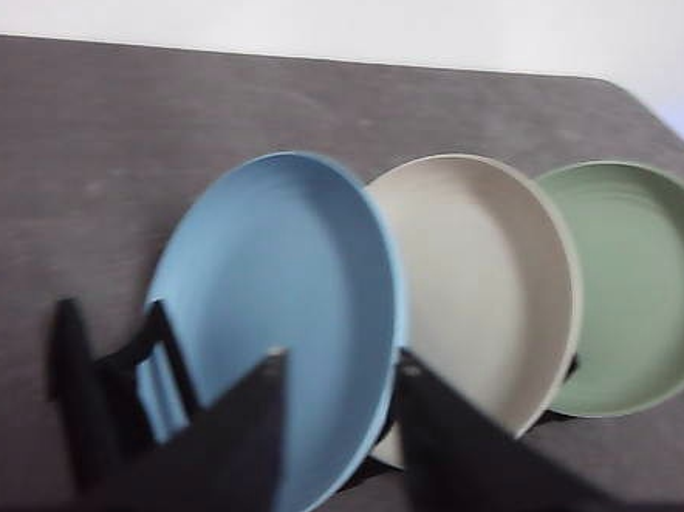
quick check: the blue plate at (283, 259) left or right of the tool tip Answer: left
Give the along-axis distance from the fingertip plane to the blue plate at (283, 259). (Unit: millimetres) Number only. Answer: 269
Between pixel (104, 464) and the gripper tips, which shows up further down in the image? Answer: pixel (104, 464)
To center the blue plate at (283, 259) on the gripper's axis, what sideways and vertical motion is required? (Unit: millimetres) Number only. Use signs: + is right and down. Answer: -34, 90
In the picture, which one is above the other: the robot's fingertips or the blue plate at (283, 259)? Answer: the blue plate at (283, 259)
